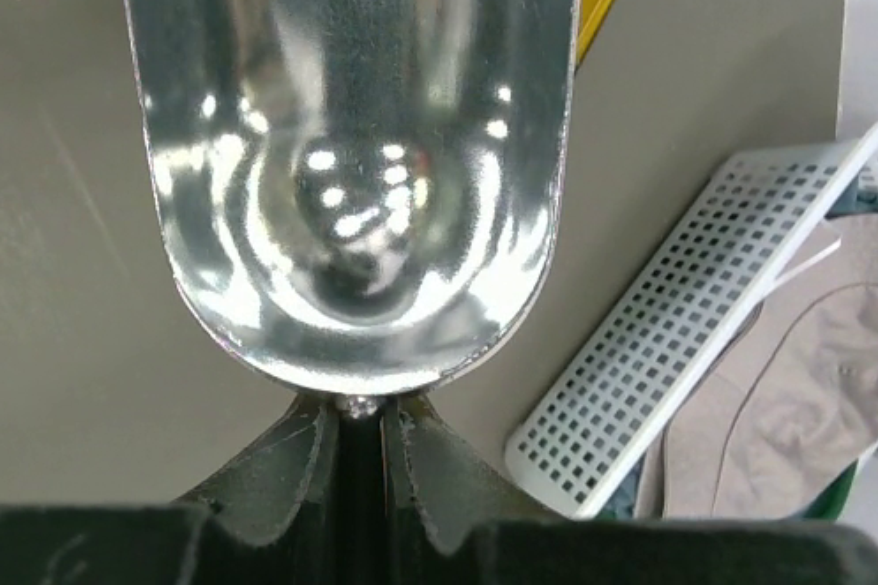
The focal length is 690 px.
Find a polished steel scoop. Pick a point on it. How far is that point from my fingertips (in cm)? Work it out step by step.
Where the fingertips would meet: pixel (367, 377), depth ≈ 14.9 cm
Polished steel scoop: pixel (355, 20), depth ≈ 9.2 cm
Ahead = object depth − fingertip depth = 9.2 − 14.9 = -5.7 cm
Right of the fingertips ≈ 0.0 cm
Down from the fingertips ≈ -5.5 cm
Total distance = √(ahead² + right² + down²) = √((-5.7)² + 0.0² + (-5.5)²) = 7.9 cm
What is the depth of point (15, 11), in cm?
26.2
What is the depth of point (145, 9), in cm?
9.0
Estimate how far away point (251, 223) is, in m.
0.097
